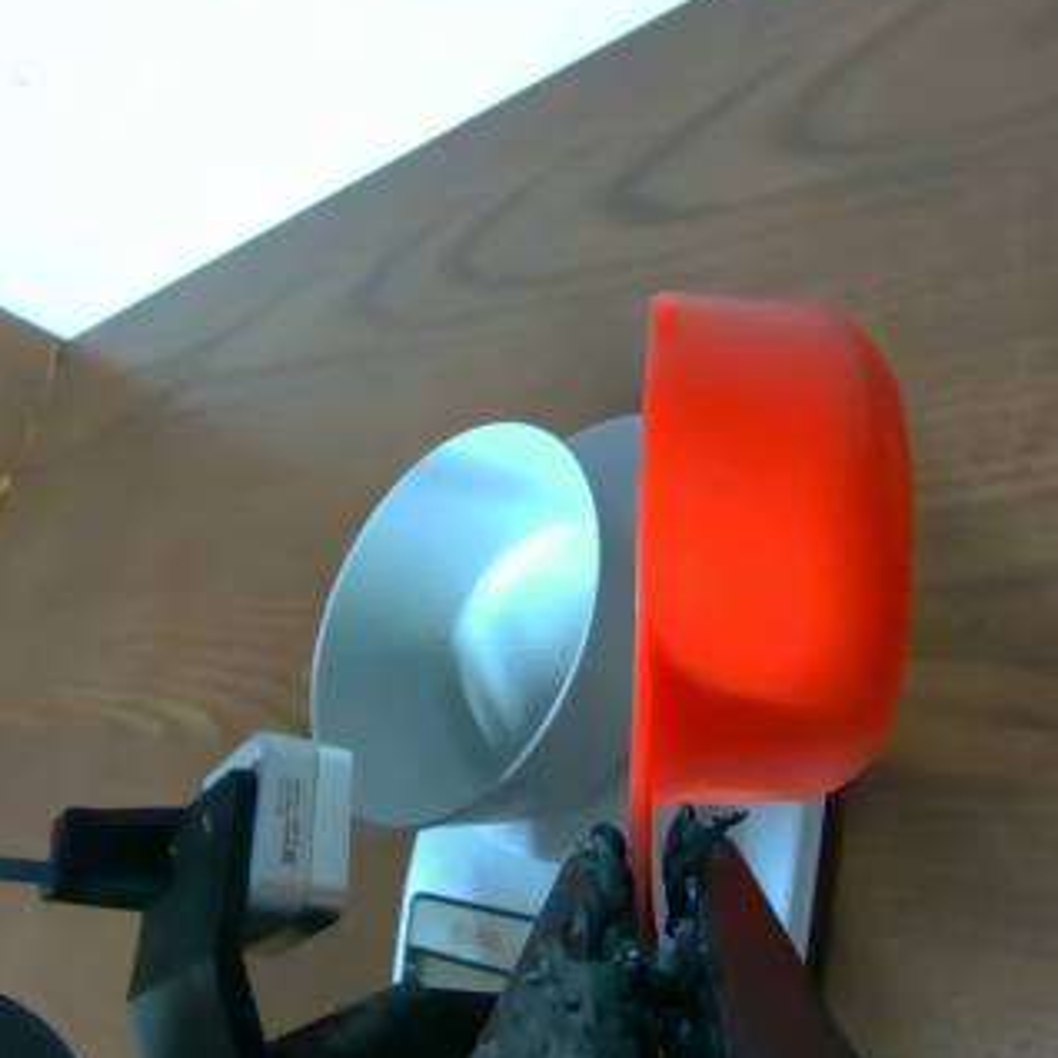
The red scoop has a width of 2.4 cm.
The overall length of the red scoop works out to 4.7 cm.
